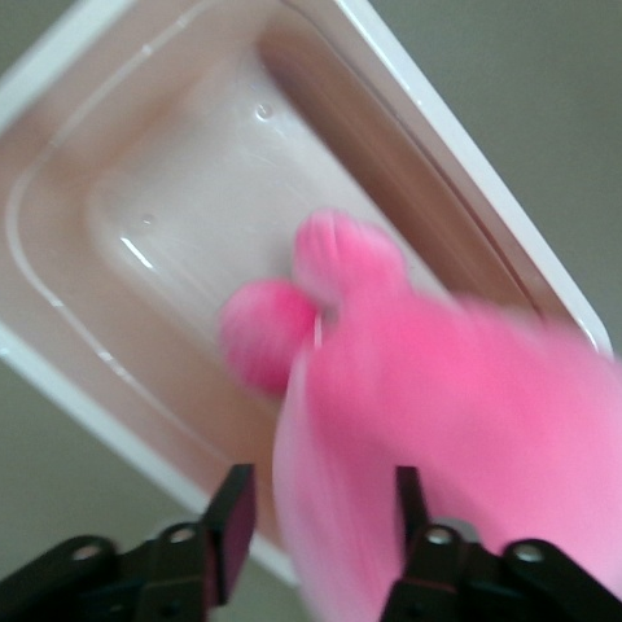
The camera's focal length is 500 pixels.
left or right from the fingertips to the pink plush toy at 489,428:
right
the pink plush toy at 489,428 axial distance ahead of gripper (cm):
2.5
